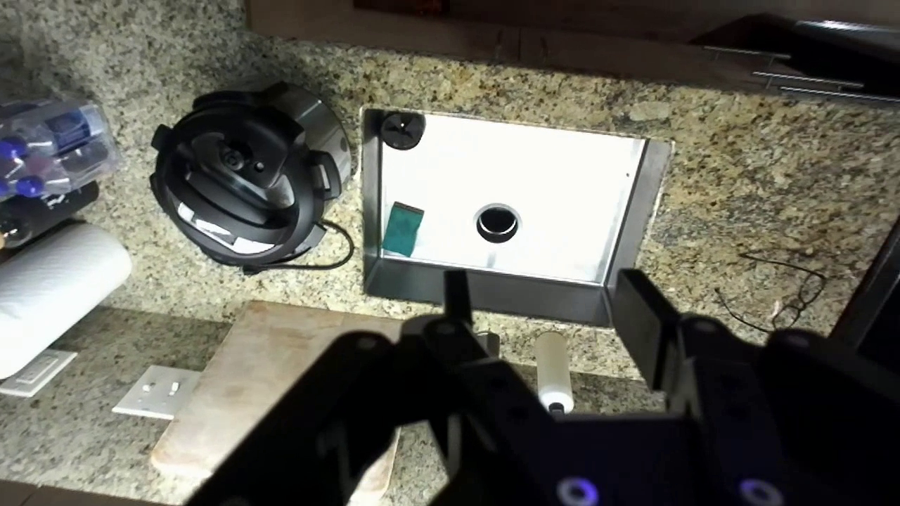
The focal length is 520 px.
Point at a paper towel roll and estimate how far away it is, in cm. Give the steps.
Position in the image: (67, 271)
Endpoints: (14, 256), (72, 324)
Size in pixels = √((72 − 14)² + (324 − 256)²) = 89 px
Physical size ≈ 15.0 cm
Depth = focal length × physical size ÷ size in pixels = 520 × 15.0 ÷ 89 = 87.6 cm
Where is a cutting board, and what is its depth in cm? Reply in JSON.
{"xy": [279, 336], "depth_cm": 104.7}
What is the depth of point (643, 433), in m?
0.092
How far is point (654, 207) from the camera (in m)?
0.897
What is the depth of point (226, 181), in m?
0.701
